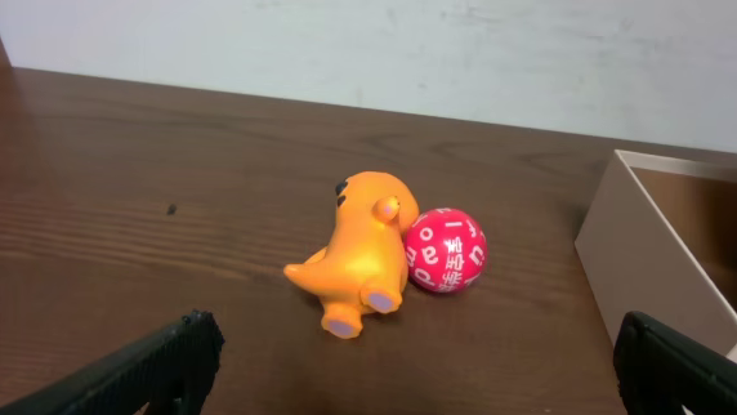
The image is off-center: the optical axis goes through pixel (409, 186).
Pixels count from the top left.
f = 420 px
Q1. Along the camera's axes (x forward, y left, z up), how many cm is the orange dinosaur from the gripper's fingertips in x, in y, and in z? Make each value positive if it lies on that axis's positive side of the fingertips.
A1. (15.8, 3.4, -1.9)

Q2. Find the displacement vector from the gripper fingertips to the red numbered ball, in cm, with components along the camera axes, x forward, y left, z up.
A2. (19.6, -2.5, -0.5)

